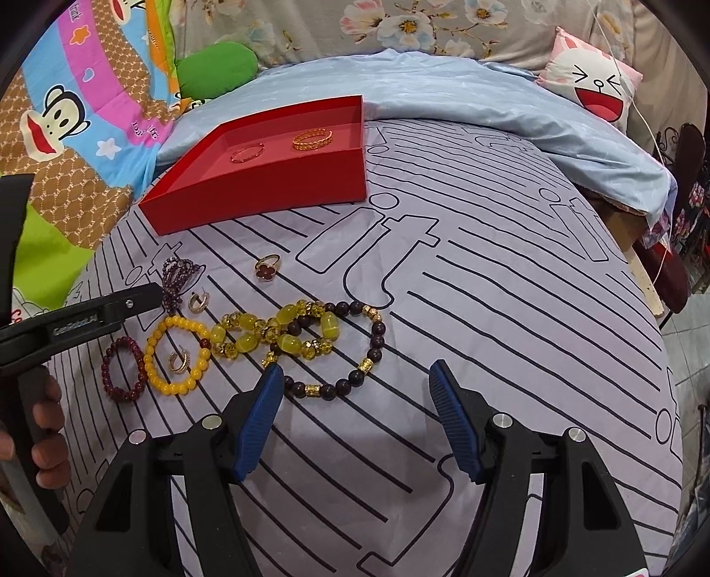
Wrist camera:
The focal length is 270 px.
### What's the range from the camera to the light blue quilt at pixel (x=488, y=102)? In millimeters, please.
Relative to the camera, the light blue quilt at pixel (x=488, y=102) sits at a depth of 348 millimeters.

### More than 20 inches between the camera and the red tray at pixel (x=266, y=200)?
no

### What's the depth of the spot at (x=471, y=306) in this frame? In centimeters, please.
Along the camera's viewing axis, the spot at (x=471, y=306) is 15.7 centimeters out.

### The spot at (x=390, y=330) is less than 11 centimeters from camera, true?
no

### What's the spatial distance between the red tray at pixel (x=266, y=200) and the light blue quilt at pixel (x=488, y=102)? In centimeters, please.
The real-world distance between the red tray at pixel (x=266, y=200) and the light blue quilt at pixel (x=488, y=102) is approximately 41.9 centimeters.

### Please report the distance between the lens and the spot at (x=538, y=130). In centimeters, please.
Looking through the camera, the spot at (x=538, y=130) is about 31.9 centimeters away.

